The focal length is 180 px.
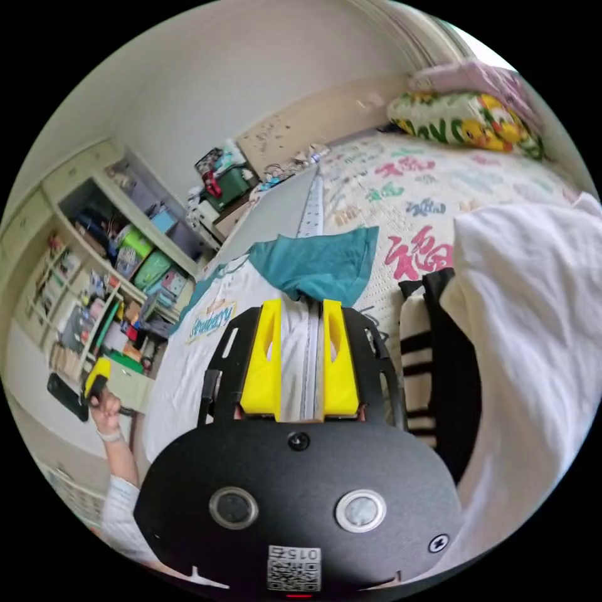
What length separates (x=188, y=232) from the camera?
9.303 ft

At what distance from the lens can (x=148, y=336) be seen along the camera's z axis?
7.066ft

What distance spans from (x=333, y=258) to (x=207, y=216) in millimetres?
2473

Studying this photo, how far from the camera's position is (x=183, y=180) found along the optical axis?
2060 millimetres

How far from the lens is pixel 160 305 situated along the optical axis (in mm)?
2055

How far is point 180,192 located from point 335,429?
350.0 cm

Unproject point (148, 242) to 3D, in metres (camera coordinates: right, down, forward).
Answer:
(-2.400, -0.973, 2.103)

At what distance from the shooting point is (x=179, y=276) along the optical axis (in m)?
2.640

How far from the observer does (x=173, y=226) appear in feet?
8.382

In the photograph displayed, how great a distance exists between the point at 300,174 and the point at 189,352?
1.667 metres

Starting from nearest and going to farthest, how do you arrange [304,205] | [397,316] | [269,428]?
1. [269,428]
2. [397,316]
3. [304,205]

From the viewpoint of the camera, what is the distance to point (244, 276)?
0.585 meters

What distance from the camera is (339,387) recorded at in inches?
2.55

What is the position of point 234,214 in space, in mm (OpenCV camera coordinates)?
(-825, -1138, 2000)

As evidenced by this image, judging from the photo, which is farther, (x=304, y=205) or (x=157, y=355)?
(x=157, y=355)

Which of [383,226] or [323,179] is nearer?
[383,226]

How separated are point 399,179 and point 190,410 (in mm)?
993

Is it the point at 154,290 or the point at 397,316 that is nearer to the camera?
the point at 397,316

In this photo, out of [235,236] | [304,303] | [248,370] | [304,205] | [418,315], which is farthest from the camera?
[235,236]

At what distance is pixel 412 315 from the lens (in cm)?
17.5

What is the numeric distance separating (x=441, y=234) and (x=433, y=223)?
4.7cm

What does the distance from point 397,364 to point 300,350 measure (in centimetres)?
16.7

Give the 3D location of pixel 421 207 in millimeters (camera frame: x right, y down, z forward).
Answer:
(327, -257, 364)
